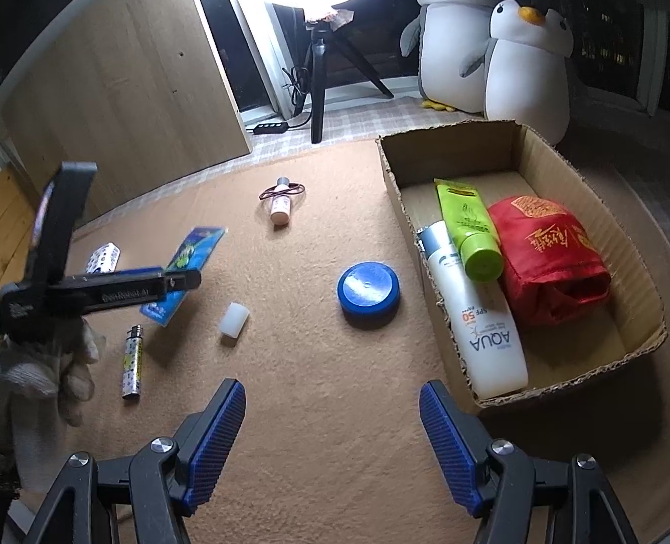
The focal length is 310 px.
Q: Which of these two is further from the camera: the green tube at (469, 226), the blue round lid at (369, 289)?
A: blue round lid
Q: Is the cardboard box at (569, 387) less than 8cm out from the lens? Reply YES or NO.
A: NO
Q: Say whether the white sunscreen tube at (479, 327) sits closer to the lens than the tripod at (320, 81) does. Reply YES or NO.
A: YES
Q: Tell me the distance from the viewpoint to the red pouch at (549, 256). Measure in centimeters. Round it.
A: 18
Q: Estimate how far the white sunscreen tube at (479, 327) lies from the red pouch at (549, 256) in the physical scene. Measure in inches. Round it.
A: 3
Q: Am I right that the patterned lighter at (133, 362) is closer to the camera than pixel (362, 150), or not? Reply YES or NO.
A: YES
